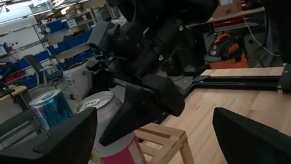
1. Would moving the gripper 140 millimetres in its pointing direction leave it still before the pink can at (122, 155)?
no
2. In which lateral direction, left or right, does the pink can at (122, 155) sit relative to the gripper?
left
